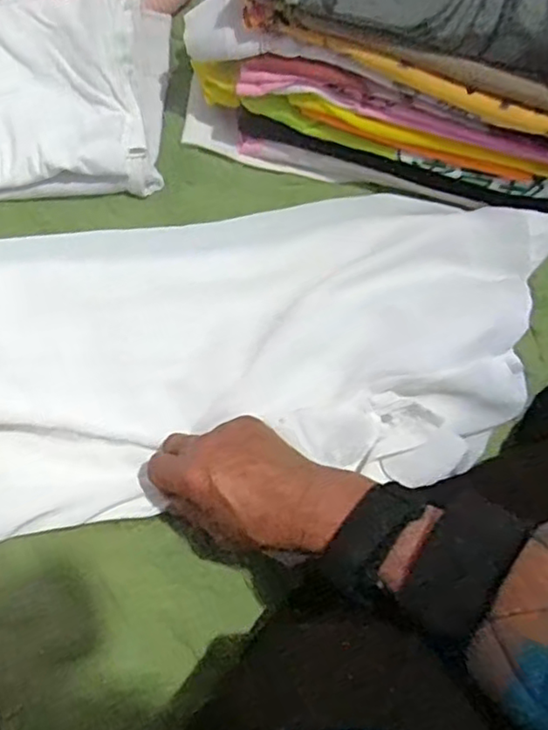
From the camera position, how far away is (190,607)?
439 mm

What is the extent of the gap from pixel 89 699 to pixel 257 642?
11.1 cm

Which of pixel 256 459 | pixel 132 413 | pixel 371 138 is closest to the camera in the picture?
pixel 256 459

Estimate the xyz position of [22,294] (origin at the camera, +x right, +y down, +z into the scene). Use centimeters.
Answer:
(-18.6, -5.3, 44.3)

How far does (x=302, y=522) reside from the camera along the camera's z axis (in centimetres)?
36.7

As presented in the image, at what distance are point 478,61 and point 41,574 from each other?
0.43m

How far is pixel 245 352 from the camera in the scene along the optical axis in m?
0.47

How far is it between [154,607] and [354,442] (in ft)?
0.57

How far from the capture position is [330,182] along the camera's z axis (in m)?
0.54

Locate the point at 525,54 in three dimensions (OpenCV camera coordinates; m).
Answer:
(0.151, -0.194, 0.409)

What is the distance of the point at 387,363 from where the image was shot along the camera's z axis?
47.3 centimetres

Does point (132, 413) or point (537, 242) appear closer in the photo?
point (132, 413)

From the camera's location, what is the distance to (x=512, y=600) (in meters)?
0.31

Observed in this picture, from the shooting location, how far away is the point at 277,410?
46.5cm

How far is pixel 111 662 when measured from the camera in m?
0.42

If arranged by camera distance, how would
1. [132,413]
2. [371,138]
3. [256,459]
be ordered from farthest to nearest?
[371,138]
[132,413]
[256,459]

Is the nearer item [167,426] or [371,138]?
[167,426]

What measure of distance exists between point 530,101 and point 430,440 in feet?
0.76

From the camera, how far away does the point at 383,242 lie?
481mm

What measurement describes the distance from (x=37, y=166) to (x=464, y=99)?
0.31 m

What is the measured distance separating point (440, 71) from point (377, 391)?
218mm

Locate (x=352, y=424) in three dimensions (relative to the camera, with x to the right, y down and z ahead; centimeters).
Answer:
(5.0, 3.8, 46.8)
